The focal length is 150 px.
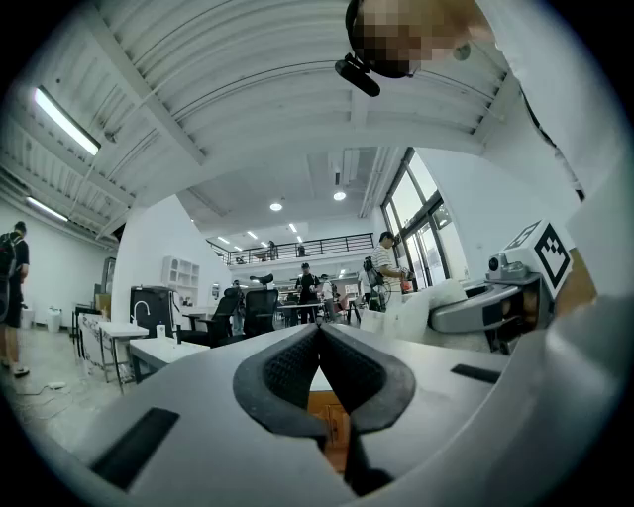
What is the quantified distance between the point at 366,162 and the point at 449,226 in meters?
3.701

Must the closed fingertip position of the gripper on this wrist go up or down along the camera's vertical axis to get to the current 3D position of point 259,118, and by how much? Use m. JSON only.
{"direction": "up", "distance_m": 1.475}

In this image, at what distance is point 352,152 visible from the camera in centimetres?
454.1

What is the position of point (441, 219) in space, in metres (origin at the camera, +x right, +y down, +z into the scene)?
(3.144, -0.826, 3.128)

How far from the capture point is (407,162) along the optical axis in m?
4.015

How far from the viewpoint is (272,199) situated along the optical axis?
6.789 m

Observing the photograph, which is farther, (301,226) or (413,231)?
(301,226)

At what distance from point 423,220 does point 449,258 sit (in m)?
1.341

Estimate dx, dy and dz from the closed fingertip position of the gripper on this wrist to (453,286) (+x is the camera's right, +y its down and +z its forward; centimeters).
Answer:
(14.8, -1.3, 2.5)

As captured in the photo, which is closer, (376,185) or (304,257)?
(376,185)

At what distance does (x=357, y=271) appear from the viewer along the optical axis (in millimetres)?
7148

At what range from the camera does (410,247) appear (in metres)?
4.704

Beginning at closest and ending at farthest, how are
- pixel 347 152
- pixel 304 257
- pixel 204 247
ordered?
pixel 204 247 → pixel 347 152 → pixel 304 257

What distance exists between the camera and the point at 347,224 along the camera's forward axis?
759.3 cm

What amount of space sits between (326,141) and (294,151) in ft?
1.234

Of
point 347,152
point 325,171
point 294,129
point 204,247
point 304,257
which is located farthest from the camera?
point 304,257

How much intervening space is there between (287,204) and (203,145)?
6151mm

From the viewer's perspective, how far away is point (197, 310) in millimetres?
3158

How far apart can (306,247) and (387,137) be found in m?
6.291

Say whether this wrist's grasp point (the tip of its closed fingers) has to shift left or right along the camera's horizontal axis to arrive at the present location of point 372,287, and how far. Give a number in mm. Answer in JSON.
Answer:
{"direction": "right", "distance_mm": 774}

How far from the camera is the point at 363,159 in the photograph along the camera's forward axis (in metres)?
4.866

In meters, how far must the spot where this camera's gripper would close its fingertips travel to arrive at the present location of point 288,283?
7.365

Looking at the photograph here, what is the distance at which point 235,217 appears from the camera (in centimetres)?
757.2

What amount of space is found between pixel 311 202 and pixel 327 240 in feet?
6.890

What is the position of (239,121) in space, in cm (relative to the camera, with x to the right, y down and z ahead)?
(-84.5, -140.8, 119.2)

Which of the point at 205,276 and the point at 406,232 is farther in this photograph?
the point at 406,232

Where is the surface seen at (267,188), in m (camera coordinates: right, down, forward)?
(-2.192, -2.786, 6.122)
